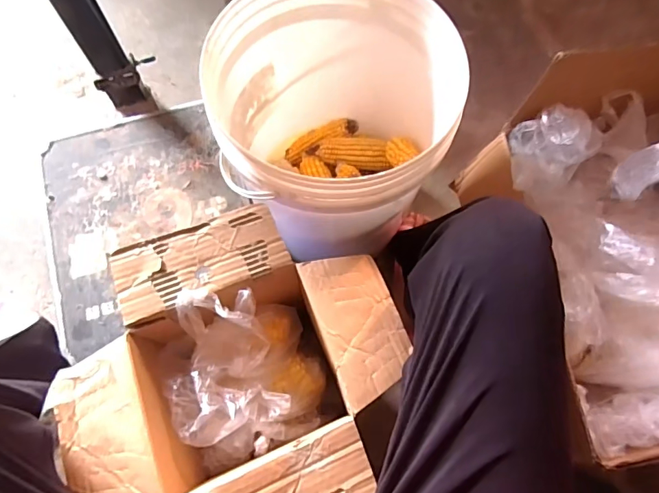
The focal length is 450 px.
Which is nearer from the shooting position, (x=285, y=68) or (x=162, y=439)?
(x=162, y=439)

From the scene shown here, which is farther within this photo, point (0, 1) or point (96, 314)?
point (0, 1)

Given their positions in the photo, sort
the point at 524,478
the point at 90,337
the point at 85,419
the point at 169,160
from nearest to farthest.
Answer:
the point at 524,478
the point at 85,419
the point at 90,337
the point at 169,160

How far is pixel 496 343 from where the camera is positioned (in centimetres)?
32.5

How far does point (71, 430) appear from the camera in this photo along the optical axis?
44.0 cm

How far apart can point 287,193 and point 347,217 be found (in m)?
0.209

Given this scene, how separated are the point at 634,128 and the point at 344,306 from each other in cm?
50.2

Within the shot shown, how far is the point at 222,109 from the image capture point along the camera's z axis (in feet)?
1.889

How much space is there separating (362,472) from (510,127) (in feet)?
1.707

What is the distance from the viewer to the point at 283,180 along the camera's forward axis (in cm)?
47.5

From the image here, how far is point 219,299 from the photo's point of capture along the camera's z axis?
0.478 metres

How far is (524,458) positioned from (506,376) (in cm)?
5.5

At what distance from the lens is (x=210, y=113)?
1.692 ft

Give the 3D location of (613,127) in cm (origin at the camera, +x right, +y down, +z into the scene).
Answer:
(41.0, -17.2, 64.0)

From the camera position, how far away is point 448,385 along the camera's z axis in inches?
13.46

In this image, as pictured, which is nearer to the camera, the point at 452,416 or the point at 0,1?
the point at 452,416

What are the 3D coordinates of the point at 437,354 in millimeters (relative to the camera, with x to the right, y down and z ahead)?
(85, 85, 356)

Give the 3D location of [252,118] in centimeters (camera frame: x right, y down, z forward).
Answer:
(-11.7, -19.6, 69.3)

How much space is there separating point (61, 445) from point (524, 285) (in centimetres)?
43.6

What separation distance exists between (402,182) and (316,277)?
137mm

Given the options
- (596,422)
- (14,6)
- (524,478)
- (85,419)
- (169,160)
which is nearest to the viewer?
(524,478)

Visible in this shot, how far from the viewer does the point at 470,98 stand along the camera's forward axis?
90.8 centimetres

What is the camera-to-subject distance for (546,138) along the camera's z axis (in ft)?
2.023
